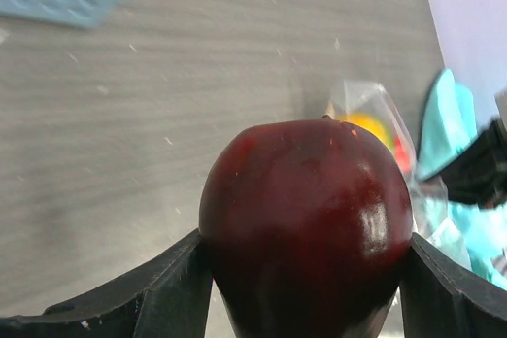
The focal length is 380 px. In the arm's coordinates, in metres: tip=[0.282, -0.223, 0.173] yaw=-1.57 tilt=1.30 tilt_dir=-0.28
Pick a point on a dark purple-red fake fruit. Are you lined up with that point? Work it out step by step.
Dark purple-red fake fruit: at (305, 215)
Where the gripper would land if lowered vertically: (303, 238)
Error right in the image ≈ -0.033 m
Error up in the image ≈ -0.002 m
Image right, in the arm's axes = (cos(yaw), sin(yaw)) = (cos(-1.57), sin(-1.57)) = (0.001, -1.000)
Image up, in the arm's axes = (-sin(yaw), cos(yaw)) = (1.000, 0.001)
Move = error right × image right + error up × image up = -0.033 × (0.001, -1.000) + (-0.002) × (1.000, 0.001) = (-0.002, 0.033) m
Goal = tip + move = (0.282, -0.223) + (-0.002, 0.033) = (0.280, -0.190) m
Distance to move = √((-0.002)² + 0.033²) = 0.033 m
Lined up (within 0.02 m)? 0.033 ≥ 0.02, so no
